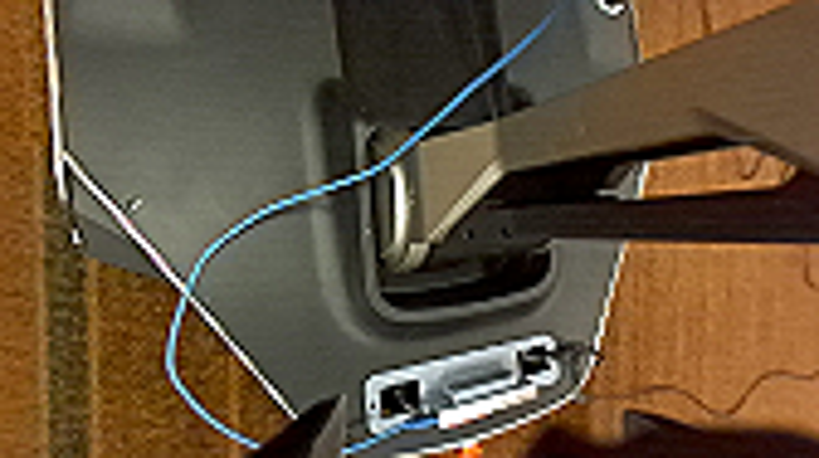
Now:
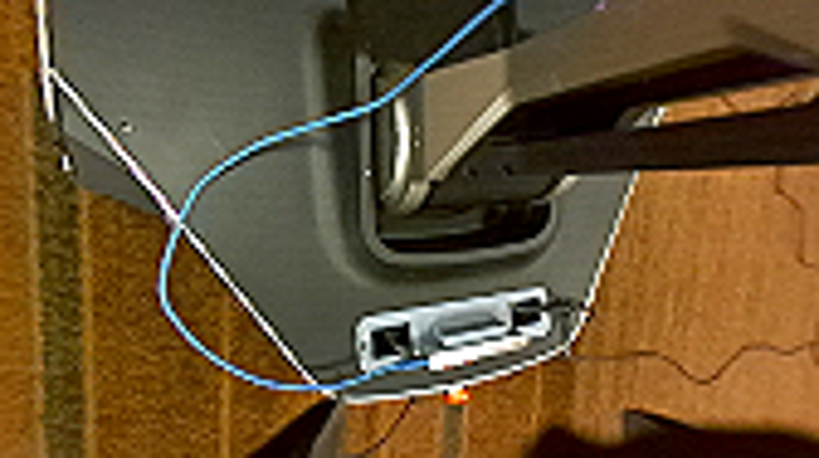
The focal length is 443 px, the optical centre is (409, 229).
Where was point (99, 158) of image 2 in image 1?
[111, 235]
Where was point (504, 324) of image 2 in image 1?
[513, 373]
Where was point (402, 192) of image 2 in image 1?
[402, 252]
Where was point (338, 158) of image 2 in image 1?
[339, 221]
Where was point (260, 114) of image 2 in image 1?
[263, 183]
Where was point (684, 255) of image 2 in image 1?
[691, 285]
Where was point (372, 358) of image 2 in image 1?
[381, 418]
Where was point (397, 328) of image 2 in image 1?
[404, 386]
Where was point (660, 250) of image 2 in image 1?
[666, 282]
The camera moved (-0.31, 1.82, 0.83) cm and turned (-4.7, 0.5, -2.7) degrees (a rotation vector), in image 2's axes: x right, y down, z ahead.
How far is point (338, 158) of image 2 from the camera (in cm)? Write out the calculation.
Same point in image 1: (339, 221)
Lens distortion: small
Without the rotation = (339, 221) rotated by (4.7, -0.5, 2.7) degrees = (336, 181)
Shift in y = 181 - 158 = 23 px
Pixels from centre = 181 - 229 = -48 px
Depth = (focal length × move down - pixels from centre × move ahead) / shift = (443 × 1.82 - (-48) × 0.83) / 23 = (806.26 - (-39.84)) / 23 = 846.1 / 23 = 36.8 cm
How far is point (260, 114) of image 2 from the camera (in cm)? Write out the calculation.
Same point in image 1: (263, 183)
Lens distortion: small
Without the rotation = (263, 183) rotated by (4.7, -0.5, 2.7) degrees = (260, 139)
Shift in y = 139 - 114 = 25 px
Pixels from centre = 139 - 229 = -90 px
Depth = (focal length × move down - pixels from centre × move ahead) / shift = (443 × 1.82 - (-90) × 0.83) / 25 = (806.26 - (-74.7)) / 25 = 880.96 / 25 = 35.2 cm
